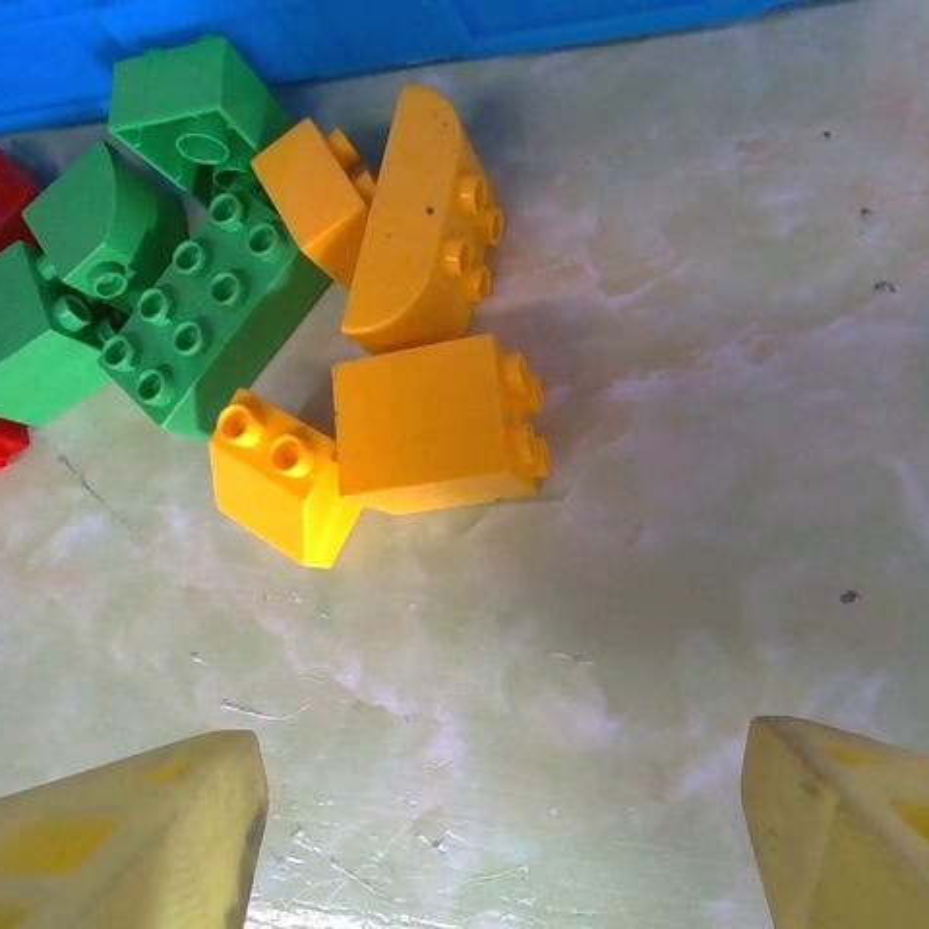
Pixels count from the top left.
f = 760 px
Which side should I shove the small green brick at column 12, row 337 from, right or left, so it slides out of the frame across the more distant side edge? -> left
Suppose the robot is aiming for the green lego at column 237, row 289 but is positioned above the small green brick at column 12, row 337 by mistake. To fix this, should it move right or left? -> right
